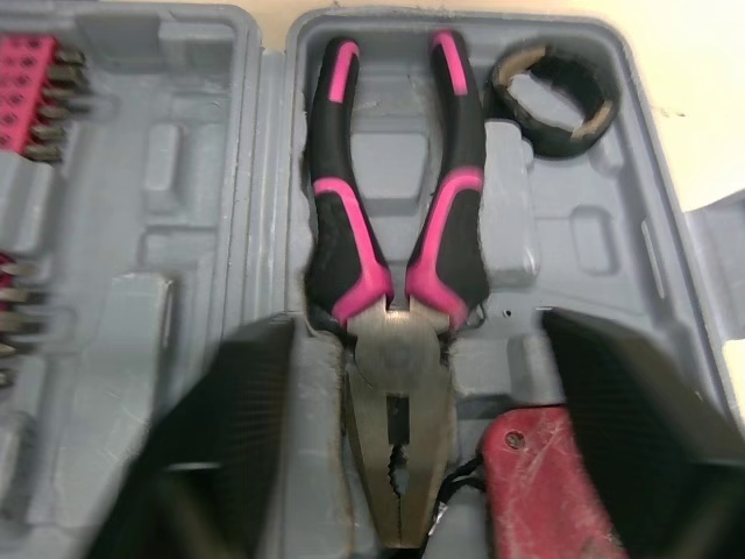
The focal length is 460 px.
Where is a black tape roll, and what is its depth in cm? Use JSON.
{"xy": [547, 99], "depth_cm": 16.0}
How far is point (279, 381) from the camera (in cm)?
9.6
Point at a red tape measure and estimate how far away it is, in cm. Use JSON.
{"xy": [547, 489], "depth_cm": 10.5}
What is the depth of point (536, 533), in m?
0.10
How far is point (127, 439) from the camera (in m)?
0.11
